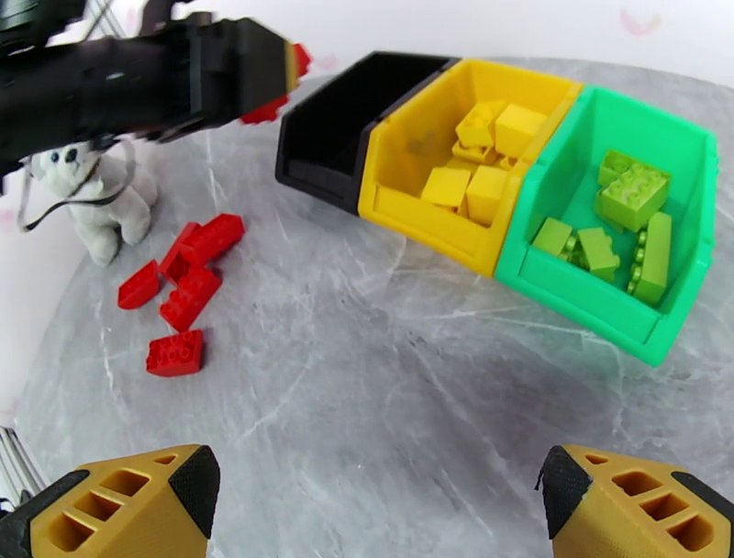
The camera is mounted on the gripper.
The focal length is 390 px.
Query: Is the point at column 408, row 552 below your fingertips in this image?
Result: Yes.
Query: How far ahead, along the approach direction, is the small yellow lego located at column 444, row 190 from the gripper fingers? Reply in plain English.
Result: 8.7 in.
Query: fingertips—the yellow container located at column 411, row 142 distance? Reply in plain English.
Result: The fingertips are 10.3 in from the yellow container located at column 411, row 142.
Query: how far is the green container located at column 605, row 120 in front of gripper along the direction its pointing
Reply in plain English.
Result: Looks like 8.9 in.
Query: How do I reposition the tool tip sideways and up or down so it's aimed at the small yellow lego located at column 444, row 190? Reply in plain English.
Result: 1.9 in to the right and 0.6 in up should do it.
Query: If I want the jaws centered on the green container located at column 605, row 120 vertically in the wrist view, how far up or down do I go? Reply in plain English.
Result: Should be 3.4 in up.
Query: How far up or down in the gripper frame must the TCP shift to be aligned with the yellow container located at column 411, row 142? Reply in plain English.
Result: The gripper's vertical error to the yellow container located at column 411, row 142, expressed in its own frame, is 1.9 in up.
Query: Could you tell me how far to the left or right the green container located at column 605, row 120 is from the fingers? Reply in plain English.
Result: It comes to 7.3 in to the right.
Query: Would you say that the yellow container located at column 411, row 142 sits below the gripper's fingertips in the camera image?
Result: No.
